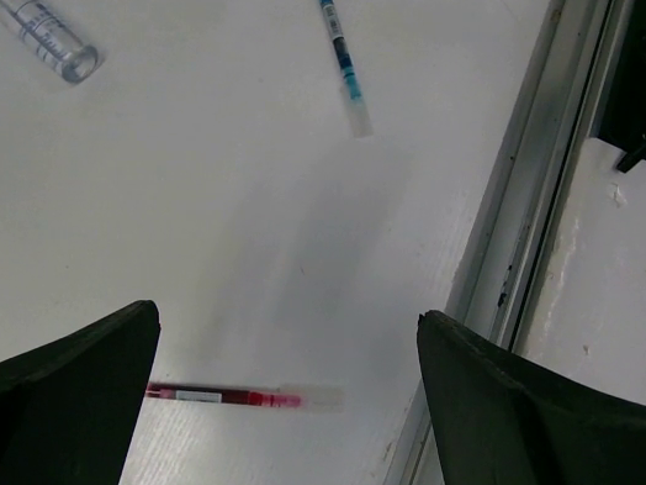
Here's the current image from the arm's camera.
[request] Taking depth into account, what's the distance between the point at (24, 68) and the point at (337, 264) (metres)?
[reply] Roughly 0.270 m.
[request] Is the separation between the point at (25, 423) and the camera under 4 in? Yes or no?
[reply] Yes.
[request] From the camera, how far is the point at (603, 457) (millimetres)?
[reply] Roughly 57 mm.
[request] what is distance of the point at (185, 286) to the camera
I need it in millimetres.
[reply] Roughly 332 mm.
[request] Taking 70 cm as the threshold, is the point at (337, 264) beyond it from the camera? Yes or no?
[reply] No.
